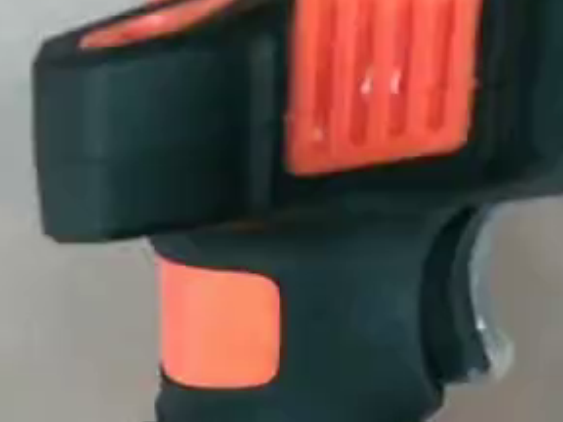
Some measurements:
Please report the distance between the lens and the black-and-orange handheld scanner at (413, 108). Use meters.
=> 0.083 meters
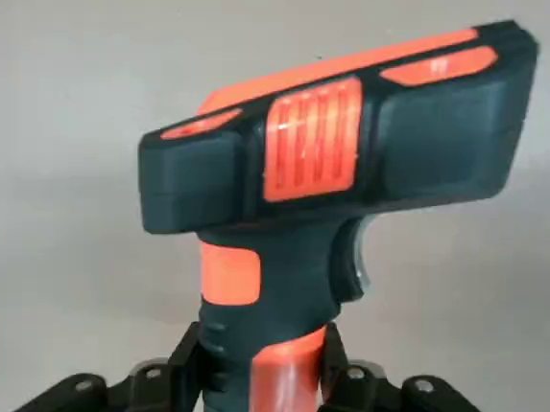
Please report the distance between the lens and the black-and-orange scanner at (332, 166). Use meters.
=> 0.084 meters
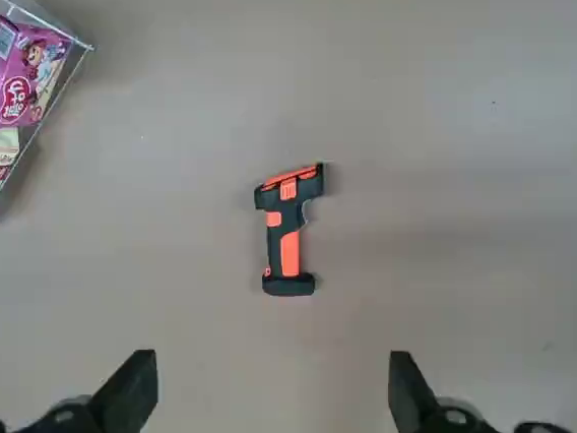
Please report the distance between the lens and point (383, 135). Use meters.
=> 0.570 meters
